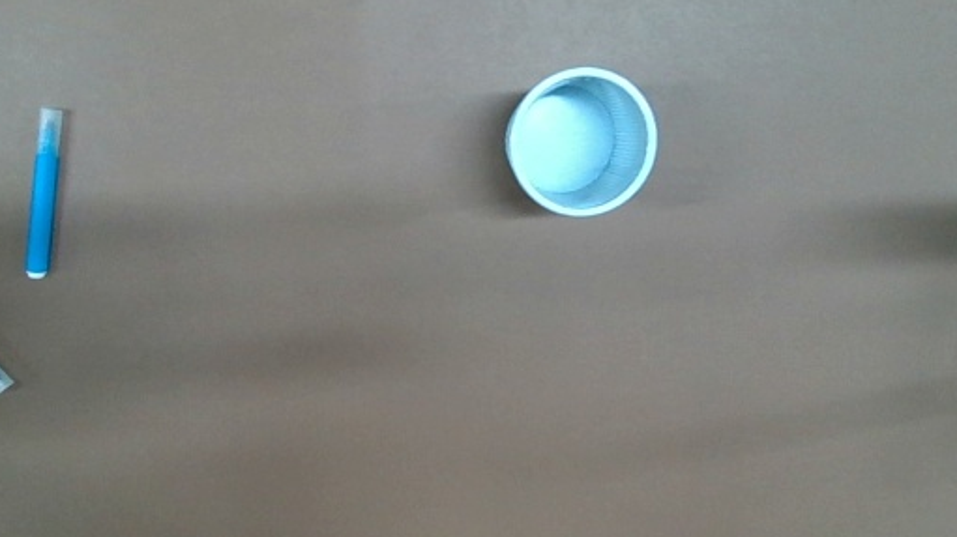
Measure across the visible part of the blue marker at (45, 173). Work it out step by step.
Actual size ~ 13.1 cm
Edge pixels: (37, 278), (51, 108)
Size in pixels = sqrt((51 - 37)**2 + (278 - 108)**2) = 171 px
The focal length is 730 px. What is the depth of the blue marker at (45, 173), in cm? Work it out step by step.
Depth = focal length * actual size / size in pixels = 730 * 13.1 / 171 = 55.9 cm
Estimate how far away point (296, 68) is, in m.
0.528
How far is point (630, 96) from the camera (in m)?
0.436
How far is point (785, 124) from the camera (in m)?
0.530
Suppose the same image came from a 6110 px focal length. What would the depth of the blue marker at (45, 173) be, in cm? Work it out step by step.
Depth = focal length * actual size / size in pixels = 6110 * 13.1 / 171 = 468.1 cm
